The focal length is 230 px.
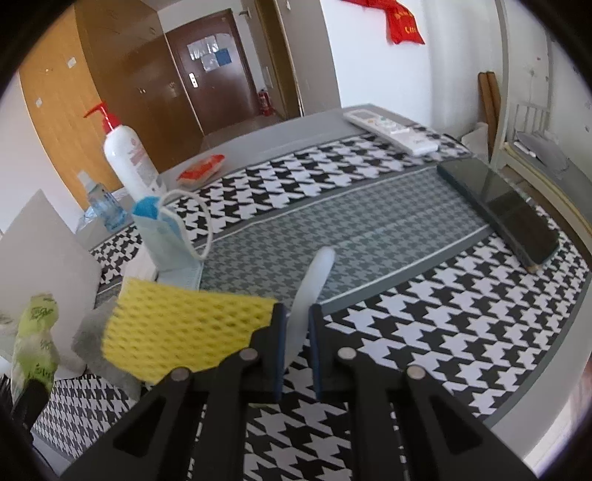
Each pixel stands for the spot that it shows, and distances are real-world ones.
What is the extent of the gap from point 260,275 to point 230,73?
3725mm

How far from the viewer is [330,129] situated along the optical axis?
0.343m

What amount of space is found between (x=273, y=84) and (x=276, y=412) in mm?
3163

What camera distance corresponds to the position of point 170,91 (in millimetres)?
1852

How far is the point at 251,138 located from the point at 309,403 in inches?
16.53

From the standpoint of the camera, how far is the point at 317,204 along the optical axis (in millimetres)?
219

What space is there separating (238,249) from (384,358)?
14.9 cm

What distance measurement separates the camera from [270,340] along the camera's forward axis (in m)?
0.086

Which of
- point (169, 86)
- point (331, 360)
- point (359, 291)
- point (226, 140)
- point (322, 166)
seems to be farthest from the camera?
point (226, 140)

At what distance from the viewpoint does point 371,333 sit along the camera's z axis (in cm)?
13.0

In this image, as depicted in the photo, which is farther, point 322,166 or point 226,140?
point 226,140

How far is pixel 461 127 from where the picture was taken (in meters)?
1.280

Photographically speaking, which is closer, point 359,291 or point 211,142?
point 359,291

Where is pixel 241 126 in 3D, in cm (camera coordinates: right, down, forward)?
(-81.2, -186.1, 293.9)

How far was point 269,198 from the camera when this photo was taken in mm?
243

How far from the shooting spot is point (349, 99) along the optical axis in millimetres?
1044

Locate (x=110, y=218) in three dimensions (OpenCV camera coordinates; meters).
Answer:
(-0.327, -0.059, 0.295)

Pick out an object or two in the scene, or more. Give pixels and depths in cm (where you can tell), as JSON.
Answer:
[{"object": "phone", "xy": [499, 207]}, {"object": "white foam strip", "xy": [313, 285], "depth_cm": 13.8}]
